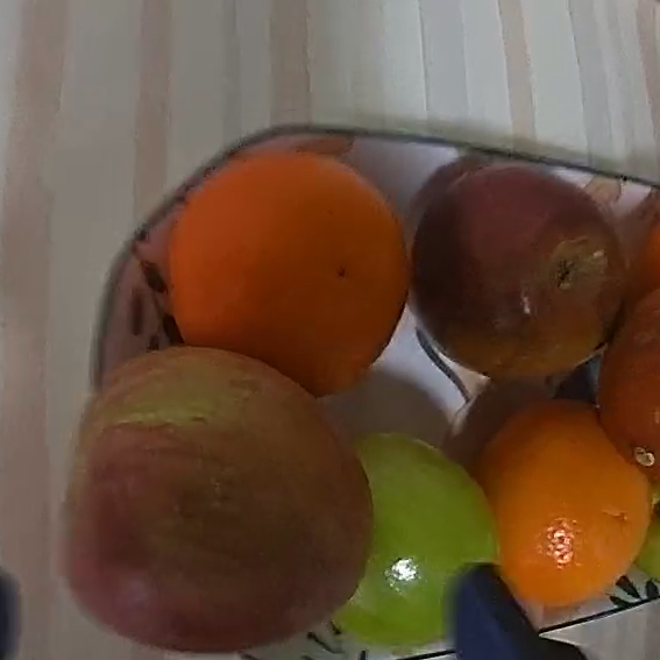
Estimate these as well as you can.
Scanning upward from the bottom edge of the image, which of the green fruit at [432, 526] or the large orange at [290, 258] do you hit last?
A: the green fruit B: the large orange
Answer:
B
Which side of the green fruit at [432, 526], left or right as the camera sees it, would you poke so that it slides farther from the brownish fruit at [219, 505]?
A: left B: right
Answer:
A
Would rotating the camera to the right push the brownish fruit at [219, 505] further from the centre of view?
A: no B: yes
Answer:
B
